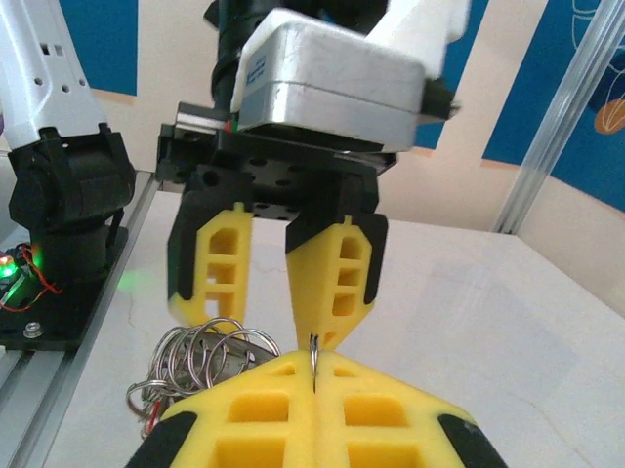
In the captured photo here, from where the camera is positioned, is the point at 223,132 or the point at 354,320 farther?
the point at 354,320

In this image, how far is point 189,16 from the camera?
1.807ft

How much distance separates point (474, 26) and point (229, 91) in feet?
2.073

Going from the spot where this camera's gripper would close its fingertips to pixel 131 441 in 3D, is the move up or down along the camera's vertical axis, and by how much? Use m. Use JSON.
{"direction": "down", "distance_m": 0.107}

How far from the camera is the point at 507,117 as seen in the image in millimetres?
731

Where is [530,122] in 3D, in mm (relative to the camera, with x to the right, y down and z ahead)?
(430, -219, 744)

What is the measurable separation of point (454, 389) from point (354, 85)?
357mm

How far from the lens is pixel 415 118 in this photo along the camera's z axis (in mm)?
99

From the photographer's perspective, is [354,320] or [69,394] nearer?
[354,320]

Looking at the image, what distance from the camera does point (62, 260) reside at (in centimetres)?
34.7

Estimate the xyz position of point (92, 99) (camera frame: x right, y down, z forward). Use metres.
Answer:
(-0.184, -0.113, 0.321)

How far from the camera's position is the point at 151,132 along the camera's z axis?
624 millimetres

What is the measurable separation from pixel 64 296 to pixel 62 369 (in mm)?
77

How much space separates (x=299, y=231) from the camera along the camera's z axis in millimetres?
191

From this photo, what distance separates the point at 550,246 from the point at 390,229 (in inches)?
13.38

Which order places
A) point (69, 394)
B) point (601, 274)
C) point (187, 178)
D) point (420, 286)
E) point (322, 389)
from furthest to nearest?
point (601, 274) → point (420, 286) → point (69, 394) → point (187, 178) → point (322, 389)

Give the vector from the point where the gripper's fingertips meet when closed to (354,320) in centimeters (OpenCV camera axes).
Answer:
(1.7, 0.3, 6.9)

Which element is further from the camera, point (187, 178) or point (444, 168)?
point (444, 168)

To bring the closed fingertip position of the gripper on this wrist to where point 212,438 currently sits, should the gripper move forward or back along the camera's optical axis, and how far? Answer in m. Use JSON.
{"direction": "back", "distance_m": 0.036}

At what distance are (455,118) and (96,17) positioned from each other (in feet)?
1.987

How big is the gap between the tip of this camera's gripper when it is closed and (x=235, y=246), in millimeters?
63

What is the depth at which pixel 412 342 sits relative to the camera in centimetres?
41.6

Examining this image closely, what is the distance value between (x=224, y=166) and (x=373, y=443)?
113mm

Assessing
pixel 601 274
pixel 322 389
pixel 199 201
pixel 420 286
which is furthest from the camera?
pixel 601 274

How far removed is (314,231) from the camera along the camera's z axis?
17.5cm

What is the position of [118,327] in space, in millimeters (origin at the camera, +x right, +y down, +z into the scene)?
(-173, 84, 344)

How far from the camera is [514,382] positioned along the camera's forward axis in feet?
1.296
